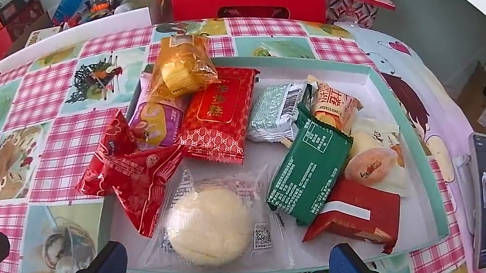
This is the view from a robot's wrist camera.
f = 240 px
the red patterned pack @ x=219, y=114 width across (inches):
2
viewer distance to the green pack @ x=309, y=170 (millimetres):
168
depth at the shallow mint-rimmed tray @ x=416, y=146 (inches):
8
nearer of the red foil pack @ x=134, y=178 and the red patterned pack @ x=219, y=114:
red foil pack
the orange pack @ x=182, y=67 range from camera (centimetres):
19
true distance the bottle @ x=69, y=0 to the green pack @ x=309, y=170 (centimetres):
74
